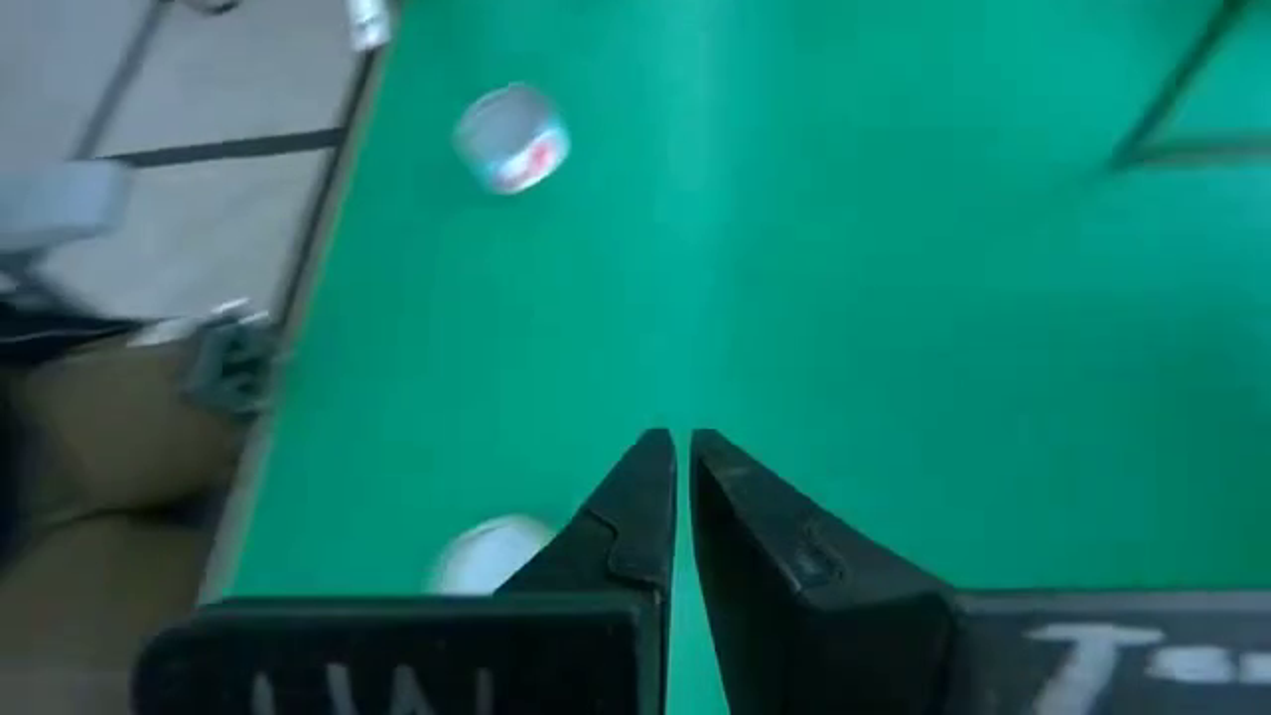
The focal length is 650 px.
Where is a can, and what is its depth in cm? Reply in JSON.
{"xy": [509, 132], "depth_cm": 44.2}
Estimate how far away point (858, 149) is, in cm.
40.9
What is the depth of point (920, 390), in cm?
33.2
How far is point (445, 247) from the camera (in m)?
0.44
